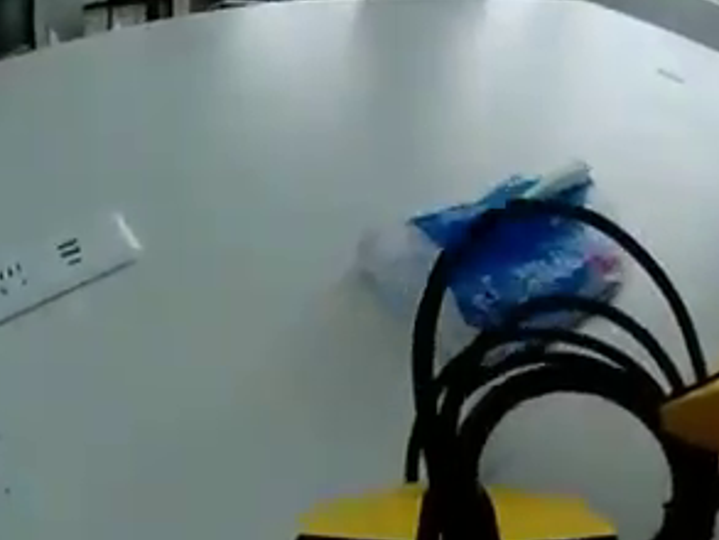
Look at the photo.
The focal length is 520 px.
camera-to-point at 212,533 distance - 0.173 metres.
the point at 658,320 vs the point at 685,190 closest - The point at 658,320.
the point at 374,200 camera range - 0.333 metres.
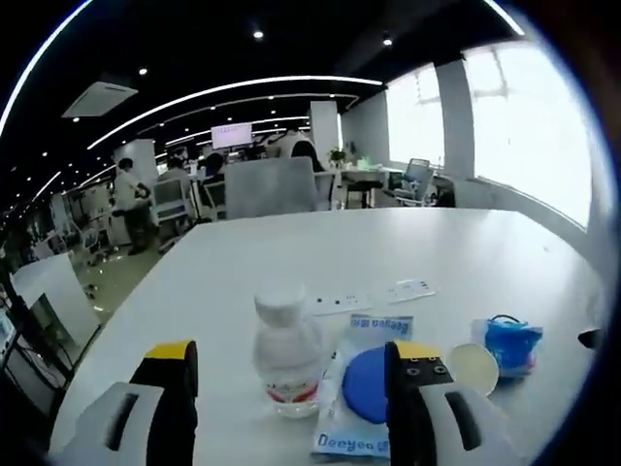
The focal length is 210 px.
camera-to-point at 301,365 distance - 0.137 metres.
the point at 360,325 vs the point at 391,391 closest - The point at 391,391.
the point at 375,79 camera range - 3.188 metres.
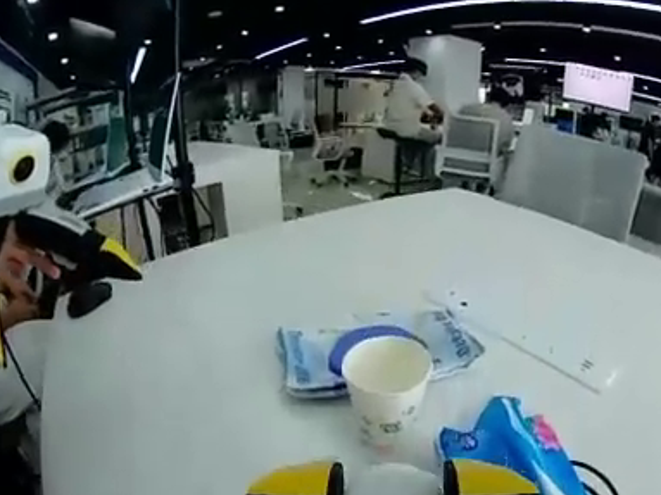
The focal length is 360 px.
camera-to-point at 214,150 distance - 2.758 metres.
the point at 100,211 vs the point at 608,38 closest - The point at 100,211.
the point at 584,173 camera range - 0.951 metres.
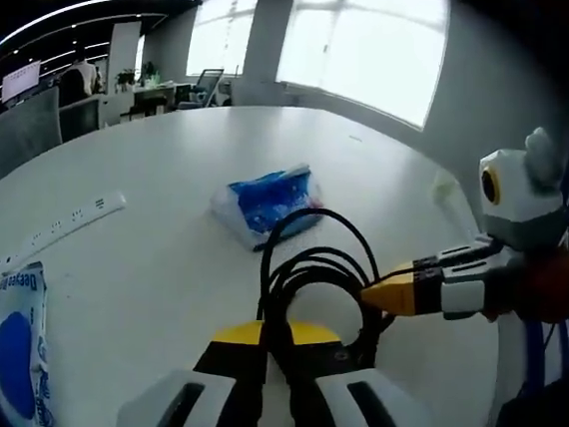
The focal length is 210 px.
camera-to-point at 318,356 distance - 0.069 metres.
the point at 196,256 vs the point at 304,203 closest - The point at 196,256.
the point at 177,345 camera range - 0.128 metres.
